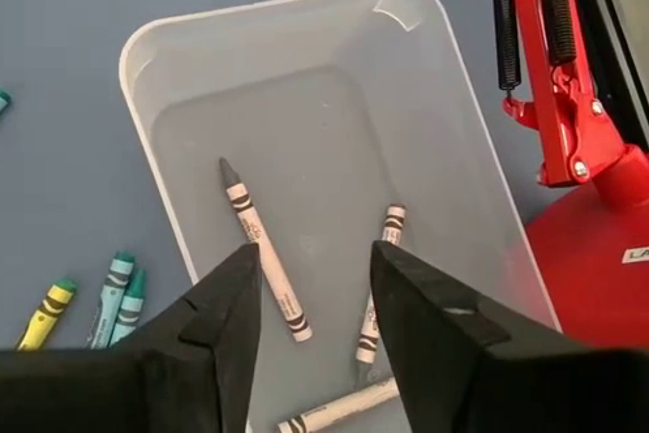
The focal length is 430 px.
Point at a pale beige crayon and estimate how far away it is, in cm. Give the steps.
Pixel: (236, 189)
Edges: (221, 158), (305, 339)
Apparent size = √((305 − 221)² + (339 − 158)²) = 200 px
True size ≈ 9.3 cm
Distance from the camera = focal length × true size / apparent size = 430 × 9.3 / 200 = 20.0 cm
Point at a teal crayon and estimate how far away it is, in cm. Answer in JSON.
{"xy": [116, 281], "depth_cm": 17.7}
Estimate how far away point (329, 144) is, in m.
0.219
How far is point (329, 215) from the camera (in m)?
0.214
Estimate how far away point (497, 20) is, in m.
0.206
